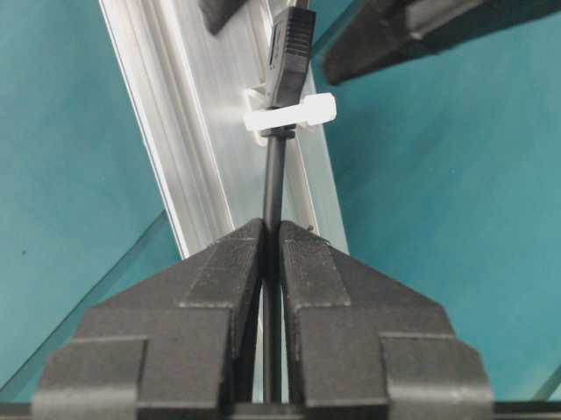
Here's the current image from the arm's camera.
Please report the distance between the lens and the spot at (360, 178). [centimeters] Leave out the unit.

24.3

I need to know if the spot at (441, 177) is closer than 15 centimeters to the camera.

no

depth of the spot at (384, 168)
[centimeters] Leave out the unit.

24.5

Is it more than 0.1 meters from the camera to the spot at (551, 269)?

yes

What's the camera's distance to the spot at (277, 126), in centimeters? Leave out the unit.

15.2

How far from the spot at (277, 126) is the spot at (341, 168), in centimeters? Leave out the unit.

9.1

